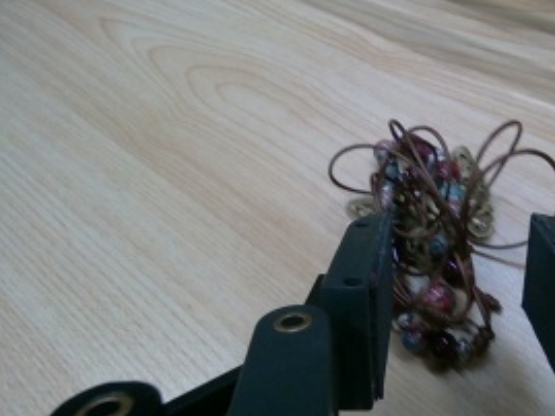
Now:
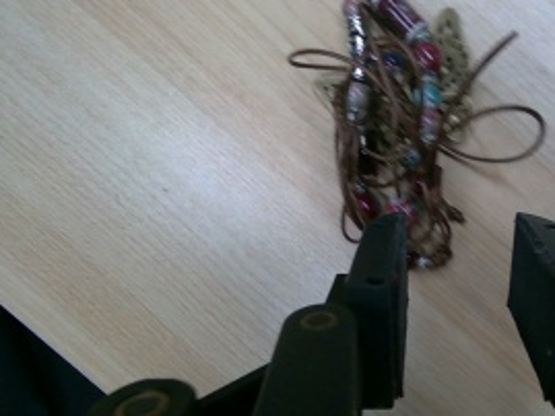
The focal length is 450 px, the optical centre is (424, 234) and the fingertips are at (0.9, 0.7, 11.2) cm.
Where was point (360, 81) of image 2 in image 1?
[390, 179]
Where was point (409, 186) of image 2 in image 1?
[440, 271]
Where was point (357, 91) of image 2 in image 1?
[388, 187]
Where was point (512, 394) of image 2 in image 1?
out of view
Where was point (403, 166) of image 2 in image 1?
[432, 249]
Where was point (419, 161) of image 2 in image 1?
[448, 245]
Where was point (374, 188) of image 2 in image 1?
[406, 276]
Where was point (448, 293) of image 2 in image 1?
[496, 391]
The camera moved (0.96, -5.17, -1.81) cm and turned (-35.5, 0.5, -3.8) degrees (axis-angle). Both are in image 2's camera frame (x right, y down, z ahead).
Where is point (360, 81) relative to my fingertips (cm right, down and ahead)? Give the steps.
In image 1: (390, 179)
Lens distortion: small
Corrected for the turn = (390, 179) rotated by (35.5, -0.5, 3.8) degrees = (390, -181)
Shift in y = -181 - 81 = -262 px
Pixels from centre = -181 - 234 = -415 px
Depth = (focal length * move down - pixels from centre * move ahead) / shift = (450 * (-5.17) - (-415) * (-1.81)) / (-262) = (-2326.5 - 751.15) / (-262) = -3077.65 / (-262) = 11.7 cm
Right of the camera = (x - centre x) * depth / focal length = (360 - 424) * 11.7 / 450 = -1.7 cm
Down from the camera = (y - centre y) * depth / focal length = (81 - 234) * 11.7 / 450 = -4.0 cm
Offset = (right, down, depth) - fingertips = (-1.7, -4.0, 11.7) - (0.9, 0.7, 11.2) = (-2.6, -4.7, 0.5) cm
Between the fingers? no
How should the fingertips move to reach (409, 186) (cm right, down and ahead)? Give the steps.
In image 1: (440, 271)
Lens distortion: small
Corrected for the turn = (440, 271) rotated by (35.5, -0.5, 3.8) degrees = (446, -33)
Shift in y = -33 - 186 = -219 px
Pixels from centre = -33 - 234 = -267 px
Depth = (focal length * move down - pixels from centre * move ahead) / shift = (450 * (-5.17) - (-267) * (-1.81)) / (-219) = (-2326.5 - 483.27) / (-219) = -2809.77 / (-219) = 12.8 cm
Right of the camera = (x - centre x) * depth / focal length = (409 - 424) * 12.8 / 450 = -0.4 cm
Down from the camera = (y - centre y) * depth / focal length = (186 - 234) * 12.8 / 450 = -1.4 cm
Offset = (right, down, depth) - fingertips = (-0.4, -1.4, 12.8) - (0.9, 0.7, 11.2) = (-1.3, -2.1, 1.6) cm
Between the fingers? no
